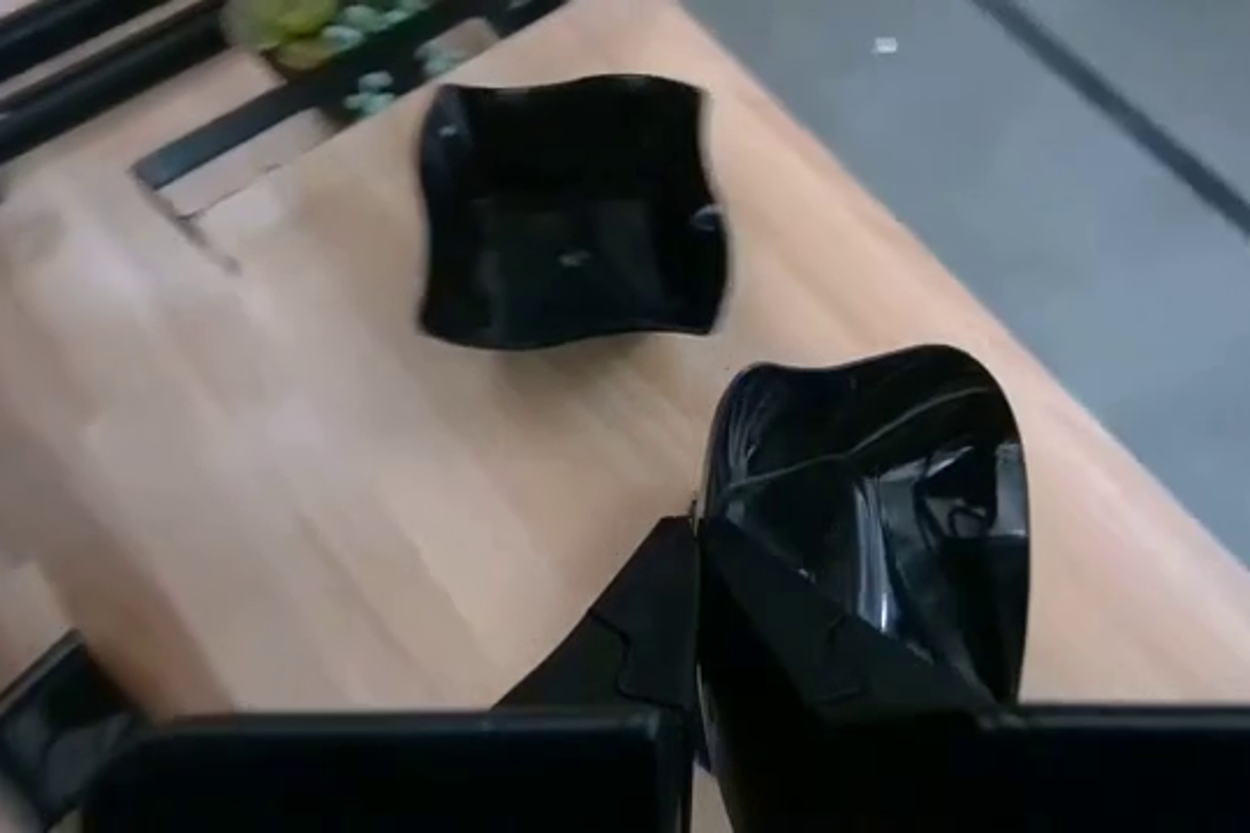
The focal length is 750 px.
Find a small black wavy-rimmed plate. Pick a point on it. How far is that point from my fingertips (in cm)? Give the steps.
Where the fingertips would meet: pixel (702, 544), depth ≈ 10.9 cm
Small black wavy-rimmed plate: pixel (568, 200), depth ≈ 23.1 cm
Forward = object depth - fingertip depth = 23.1 - 10.9 = 12.2 cm
Right of the fingertips ≈ -3.0 cm
Down from the fingertips ≈ -8.5 cm
Straight-line distance = √(forward² + right² + down²) = √(12.2² + (-3.0)² + (-8.5)²) = 15.2 cm
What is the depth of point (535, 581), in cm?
21.6
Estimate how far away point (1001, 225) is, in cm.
128.1
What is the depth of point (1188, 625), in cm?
22.0
